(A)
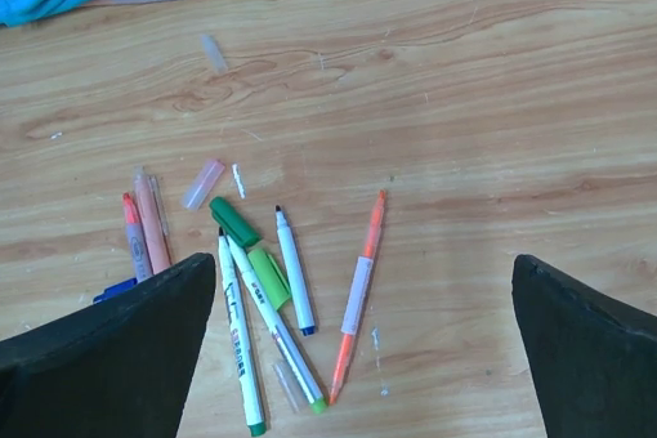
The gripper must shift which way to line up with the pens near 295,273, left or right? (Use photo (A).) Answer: left
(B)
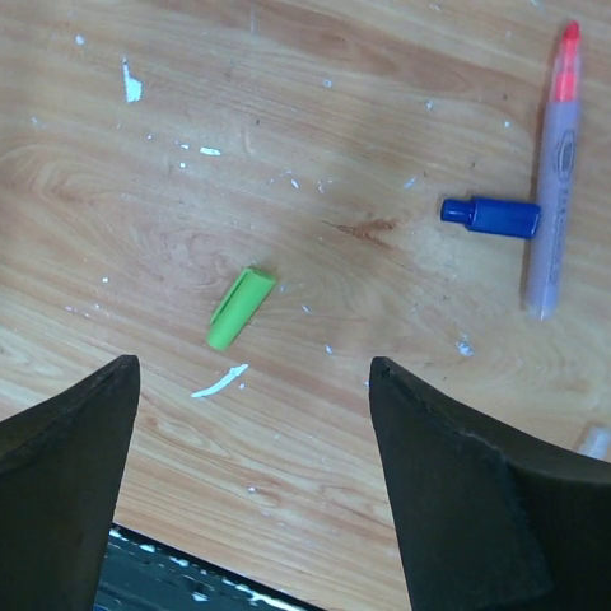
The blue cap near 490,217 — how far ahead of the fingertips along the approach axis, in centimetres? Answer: 6.2
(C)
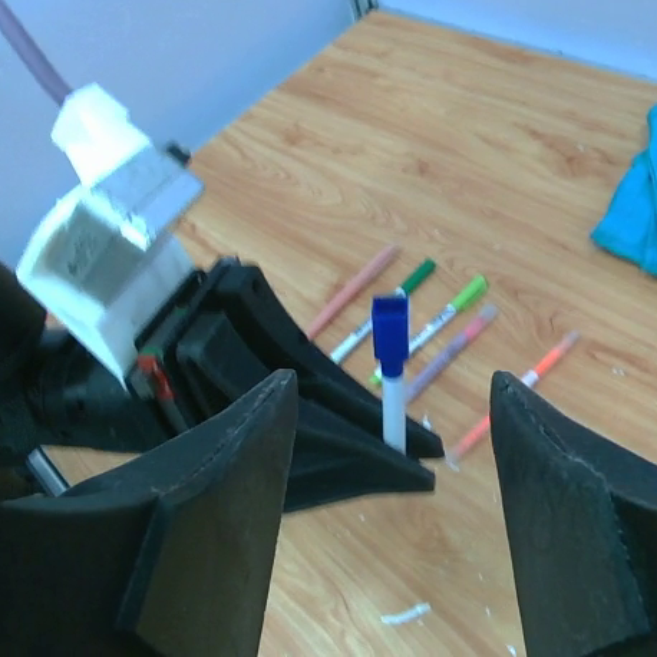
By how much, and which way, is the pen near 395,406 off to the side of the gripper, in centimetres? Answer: 0.5 to the right
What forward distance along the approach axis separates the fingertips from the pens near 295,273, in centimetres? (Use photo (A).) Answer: 9.2
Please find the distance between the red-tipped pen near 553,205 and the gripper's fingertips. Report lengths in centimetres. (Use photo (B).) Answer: 13.2
